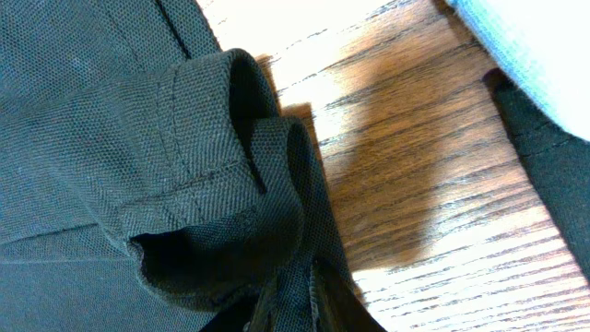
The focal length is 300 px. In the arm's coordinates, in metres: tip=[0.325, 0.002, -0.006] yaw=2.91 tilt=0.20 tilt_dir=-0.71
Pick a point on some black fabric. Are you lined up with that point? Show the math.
Black fabric: at (554, 153)
Going straight down, the gripper lands at: (291, 274)
Gap right in the picture ~ 0.064 m
Gap up in the picture ~ 0.043 m
Picture right, in the arm's axes = (cos(yaw), sin(yaw)) = (cos(2.91), sin(2.91)) = (-0.973, 0.230)
Picture up, in the arm's axes = (-sin(yaw), cos(yaw)) = (-0.230, -0.973)
Move = gap right * picture right + gap up * picture up = 0.064 * (-0.973, 0.230) + 0.043 * (-0.230, -0.973) = (-0.072, -0.027) m
Target = tip + move = (0.325, 0.002) + (-0.072, -0.027) = (0.253, -0.025) m
Length of the move = sqrt((-0.072)**2 + (-0.027)**2) = 0.077 m
Lined up (within 0.02 m)? 0.077 >= 0.02, so no
